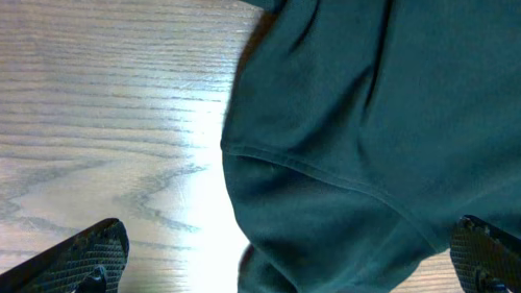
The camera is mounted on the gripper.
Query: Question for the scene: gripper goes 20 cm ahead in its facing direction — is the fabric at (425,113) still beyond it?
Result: No.
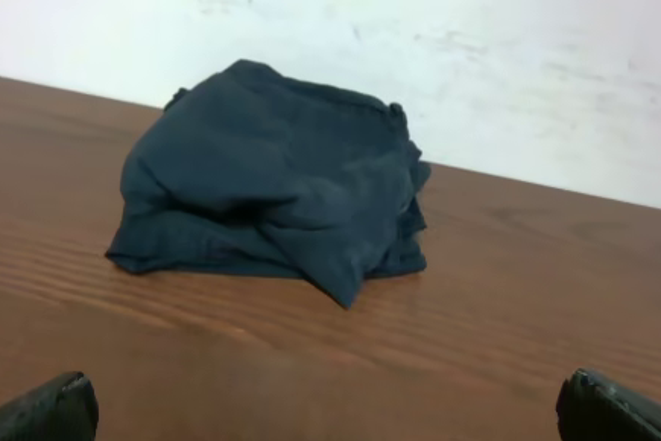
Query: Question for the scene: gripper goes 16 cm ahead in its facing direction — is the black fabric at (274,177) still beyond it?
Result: Yes.
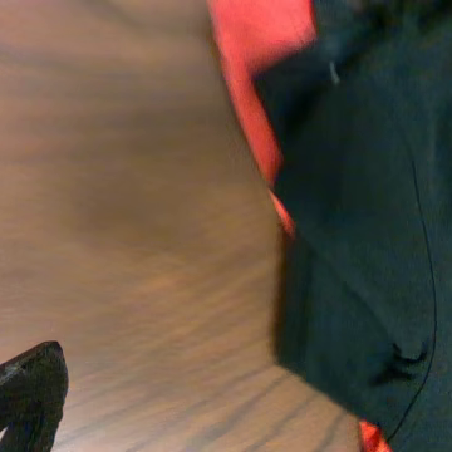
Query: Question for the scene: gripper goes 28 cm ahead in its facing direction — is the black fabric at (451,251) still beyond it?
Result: No.
